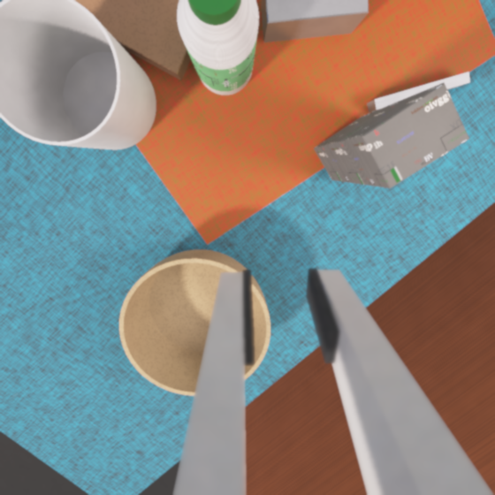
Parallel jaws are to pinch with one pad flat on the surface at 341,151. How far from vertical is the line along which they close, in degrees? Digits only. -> 90
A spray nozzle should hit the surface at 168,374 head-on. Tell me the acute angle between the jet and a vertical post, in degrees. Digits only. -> 88
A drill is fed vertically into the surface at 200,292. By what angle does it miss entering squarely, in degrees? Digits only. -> 0
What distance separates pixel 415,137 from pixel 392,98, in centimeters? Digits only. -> 12.5
